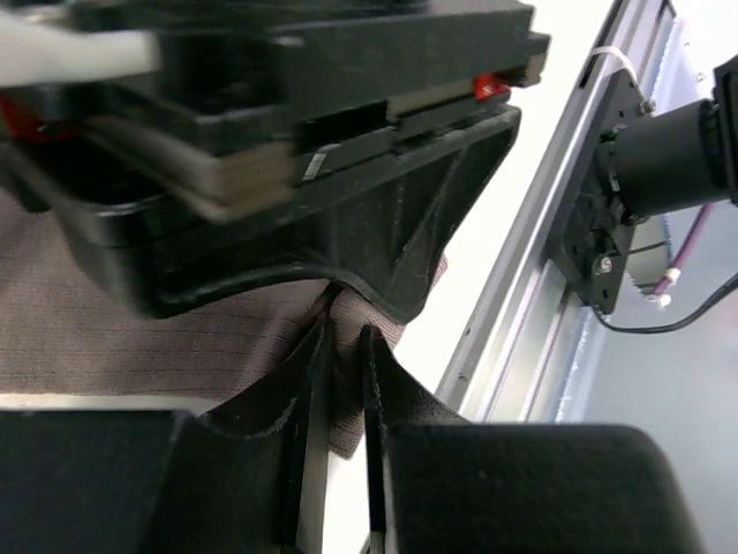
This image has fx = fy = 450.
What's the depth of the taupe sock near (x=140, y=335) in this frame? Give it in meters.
0.127m or so.
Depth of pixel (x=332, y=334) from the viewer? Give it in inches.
Estimated at 5.7in.
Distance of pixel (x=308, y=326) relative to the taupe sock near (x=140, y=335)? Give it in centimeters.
Roughly 5.2cm.
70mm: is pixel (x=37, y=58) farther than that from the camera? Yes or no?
No.
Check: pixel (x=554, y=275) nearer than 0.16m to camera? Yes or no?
No.
